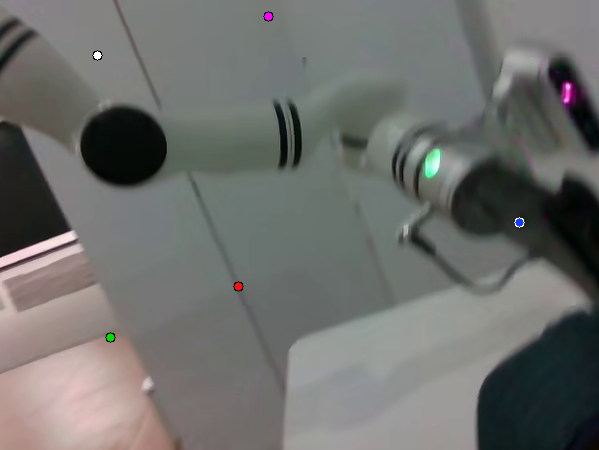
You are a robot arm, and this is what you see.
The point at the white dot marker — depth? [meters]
1.54

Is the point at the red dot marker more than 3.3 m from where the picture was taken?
No.

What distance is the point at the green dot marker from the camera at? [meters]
3.68

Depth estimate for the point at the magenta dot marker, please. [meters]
1.50

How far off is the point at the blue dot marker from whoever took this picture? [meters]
0.35

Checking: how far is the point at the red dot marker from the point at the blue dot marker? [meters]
1.36

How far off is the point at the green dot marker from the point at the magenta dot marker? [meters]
2.74

